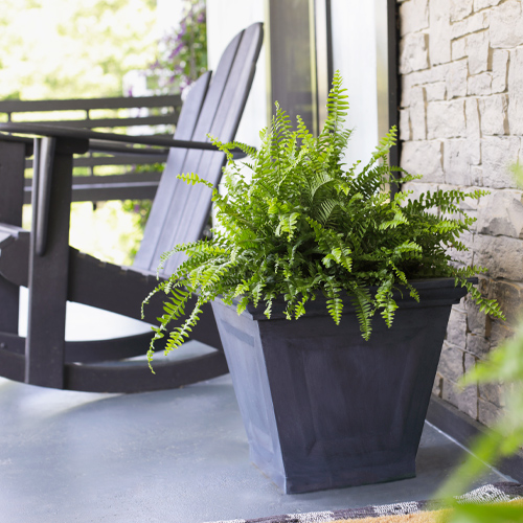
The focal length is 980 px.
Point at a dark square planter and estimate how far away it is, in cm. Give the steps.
Position in the image: (336, 388)
Endpoints: (244, 417), (438, 355)
Size in pixels = sqrt((438 - 244)^2 + (417 - 355)^2) = 204 px
Physical size ≈ 40.3 cm
Depth = focal length * physical size / size in pixels = 980 * 40.3 / 204 = 193.6 cm
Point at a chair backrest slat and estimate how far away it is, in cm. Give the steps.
Position in the image: (212, 120)
Endpoints: (152, 269), (256, 24)
Size in pixels = sqrt((256 - 152)^2 + (269 - 24)^2) = 266 px
Physical size ≈ 80.9 cm
Depth = focal length * physical size / size in pixels = 980 * 80.9 / 266 = 298.1 cm
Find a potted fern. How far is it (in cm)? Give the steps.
Position in the image: (334, 299)
Endpoints: (337, 73), (343, 484)
Size in pixels = sqrt((343 - 337)^2 + (484 - 73)^2) = 411 px
Physical size ≈ 80.6 cm
Depth = focal length * physical size / size in pixels = 980 * 80.6 / 411 = 192.2 cm
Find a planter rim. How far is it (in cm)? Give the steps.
Position in the image: (402, 298)
Endpoints: (215, 300), (477, 281)
Size in pixels = sqrt((477 - 215)^2 + (300 - 281)^2) = 263 px
Physical size ≈ 50.9 cm
Depth = focal length * physical size / size in pixels = 980 * 50.9 / 263 = 189.7 cm
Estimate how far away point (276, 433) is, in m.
1.921
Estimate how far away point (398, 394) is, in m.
1.944
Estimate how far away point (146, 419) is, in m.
2.469
